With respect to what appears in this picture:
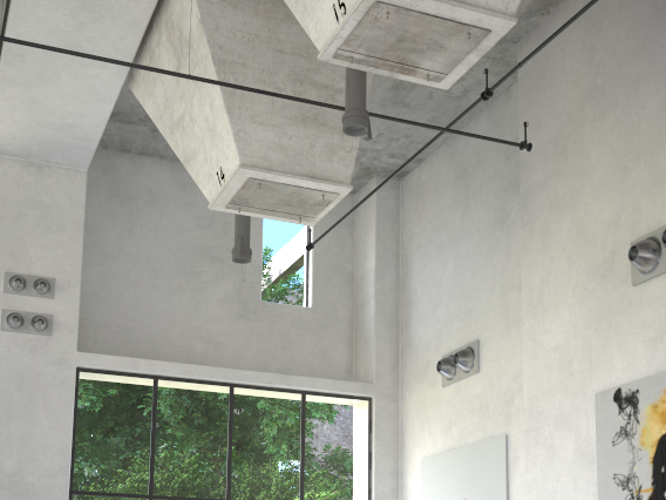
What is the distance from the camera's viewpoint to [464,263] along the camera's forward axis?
1480 centimetres

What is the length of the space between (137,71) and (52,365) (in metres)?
4.21

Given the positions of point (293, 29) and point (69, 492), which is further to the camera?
point (69, 492)

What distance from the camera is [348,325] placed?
1701 centimetres

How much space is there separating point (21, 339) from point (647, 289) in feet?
27.4

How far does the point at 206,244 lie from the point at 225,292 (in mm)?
816

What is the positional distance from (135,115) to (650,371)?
857 cm

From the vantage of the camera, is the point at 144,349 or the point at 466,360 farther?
the point at 144,349

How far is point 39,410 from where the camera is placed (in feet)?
45.5

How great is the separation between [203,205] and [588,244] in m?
7.23

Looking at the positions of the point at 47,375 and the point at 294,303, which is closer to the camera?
the point at 47,375

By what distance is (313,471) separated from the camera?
37069mm

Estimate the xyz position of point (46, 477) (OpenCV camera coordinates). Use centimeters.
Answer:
(-389, 304, 1362)

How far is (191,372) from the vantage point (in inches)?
586

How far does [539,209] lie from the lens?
12351 mm

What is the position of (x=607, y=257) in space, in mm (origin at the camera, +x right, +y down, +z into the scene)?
(2873, 91, 10949)

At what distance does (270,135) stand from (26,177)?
18.7ft

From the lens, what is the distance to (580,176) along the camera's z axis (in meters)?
11.7

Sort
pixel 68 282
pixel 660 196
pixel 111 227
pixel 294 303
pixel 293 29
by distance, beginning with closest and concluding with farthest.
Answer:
pixel 660 196, pixel 293 29, pixel 68 282, pixel 111 227, pixel 294 303

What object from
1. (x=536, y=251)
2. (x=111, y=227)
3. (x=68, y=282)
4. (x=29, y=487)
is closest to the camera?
(x=536, y=251)

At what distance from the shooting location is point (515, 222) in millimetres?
13706

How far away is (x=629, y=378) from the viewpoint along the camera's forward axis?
10240 millimetres

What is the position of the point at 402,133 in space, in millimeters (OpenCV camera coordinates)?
(1027, -1675, 15769)
